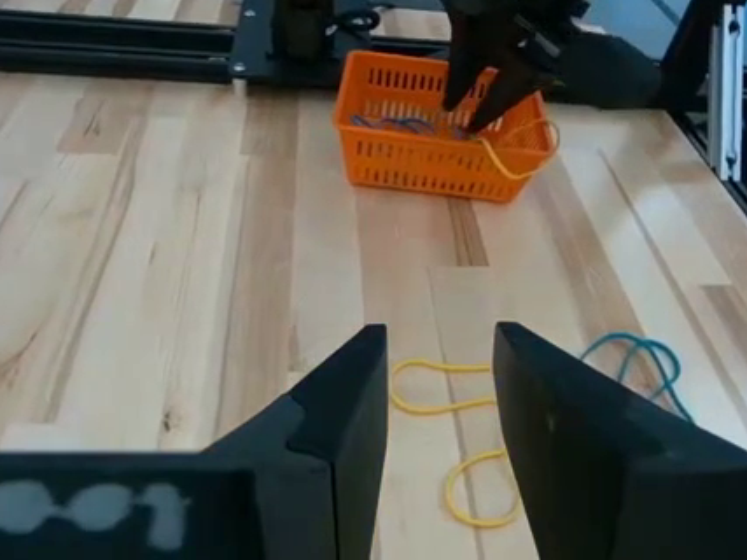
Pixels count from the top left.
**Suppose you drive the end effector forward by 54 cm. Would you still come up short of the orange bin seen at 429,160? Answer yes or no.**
No

